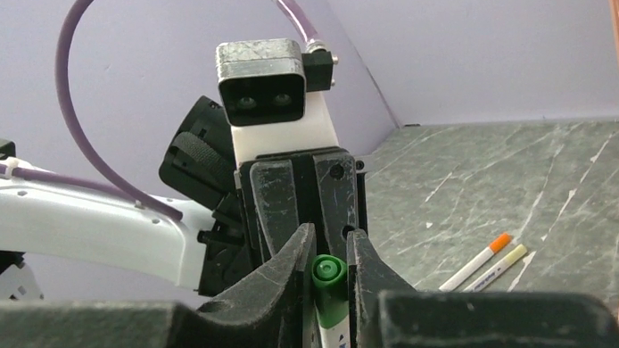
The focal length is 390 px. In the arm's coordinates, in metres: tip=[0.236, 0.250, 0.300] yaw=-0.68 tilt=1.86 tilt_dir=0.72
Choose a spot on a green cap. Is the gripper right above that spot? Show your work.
Green cap: pixel (327, 275)
Where the gripper would land: below the image
Gap right in the image: about -0.001 m
Gap up in the image: about -0.020 m, ignoring height (the point only appears above the landing spot because of the viewpoint)
Image right, in the arm's axes = (cos(yaw), sin(yaw)) = (cos(-0.68), sin(-0.68)) = (0.778, -0.629)
Image up, in the arm's axes = (-sin(yaw), cos(yaw)) = (0.629, 0.778)
Move = gap right * image right + gap up * image up = -0.001 * (0.778, -0.629) + (-0.020) * (0.629, 0.778) = (-0.013, -0.015) m
New position = tip + move = (0.236, 0.250) + (-0.013, -0.015) = (0.223, 0.235) m
Length of the move = sqrt((-0.013)^2 + (-0.015)^2) = 0.01985 m
Lined up (within 0.02 m)? 0.01985 < 0.02, so yes
